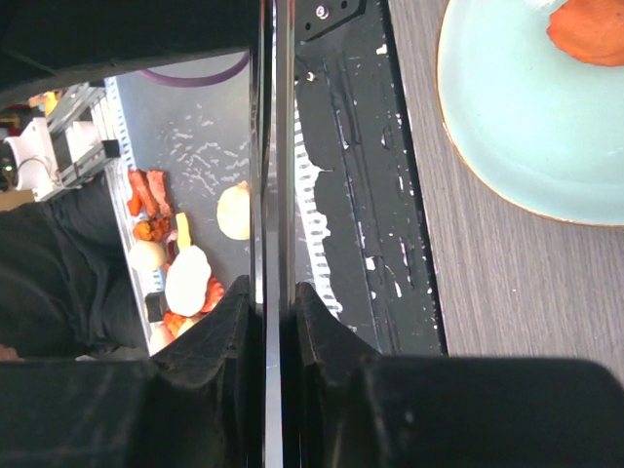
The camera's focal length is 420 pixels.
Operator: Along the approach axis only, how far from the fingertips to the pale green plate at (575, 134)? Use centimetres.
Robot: Around 12.3 cm
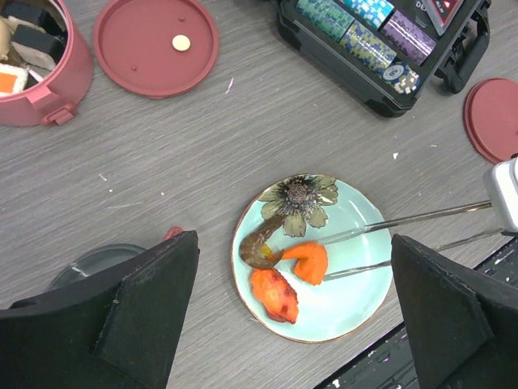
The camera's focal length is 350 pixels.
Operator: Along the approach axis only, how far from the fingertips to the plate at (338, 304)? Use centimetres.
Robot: Around 9.0 cm
